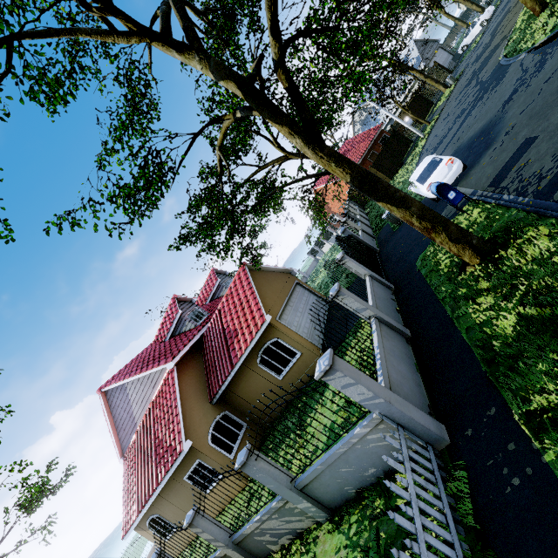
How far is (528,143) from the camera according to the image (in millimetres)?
8266

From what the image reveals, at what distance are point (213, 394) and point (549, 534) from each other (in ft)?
44.8

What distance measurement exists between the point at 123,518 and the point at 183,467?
26.9ft

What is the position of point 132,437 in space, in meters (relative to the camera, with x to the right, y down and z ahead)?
(-9.67, 10.48, 18.47)

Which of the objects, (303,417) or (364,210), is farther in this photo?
(364,210)

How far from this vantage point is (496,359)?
4809 millimetres

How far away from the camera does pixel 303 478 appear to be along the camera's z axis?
6.00m

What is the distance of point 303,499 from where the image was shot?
6070 mm

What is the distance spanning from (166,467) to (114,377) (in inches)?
297

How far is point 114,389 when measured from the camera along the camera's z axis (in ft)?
56.8

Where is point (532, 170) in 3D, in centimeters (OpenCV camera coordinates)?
(664, -285, 731)

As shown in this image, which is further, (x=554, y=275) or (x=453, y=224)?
(x=453, y=224)

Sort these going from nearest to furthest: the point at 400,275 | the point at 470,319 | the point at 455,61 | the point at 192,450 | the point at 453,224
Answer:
the point at 470,319
the point at 453,224
the point at 400,275
the point at 192,450
the point at 455,61

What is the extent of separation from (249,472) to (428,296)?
257 inches

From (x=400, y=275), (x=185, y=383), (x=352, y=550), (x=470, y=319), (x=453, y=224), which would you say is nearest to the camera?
(x=352, y=550)

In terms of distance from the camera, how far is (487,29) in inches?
1165

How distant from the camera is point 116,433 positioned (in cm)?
1889

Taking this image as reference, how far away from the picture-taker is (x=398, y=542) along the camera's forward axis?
439 centimetres

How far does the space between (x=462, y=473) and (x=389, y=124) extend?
171 ft

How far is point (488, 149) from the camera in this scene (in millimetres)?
10703

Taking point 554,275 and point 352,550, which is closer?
point 554,275

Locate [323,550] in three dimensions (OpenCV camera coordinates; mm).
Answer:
(919, 5559, 5711)

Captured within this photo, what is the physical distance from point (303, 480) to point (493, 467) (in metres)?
3.69
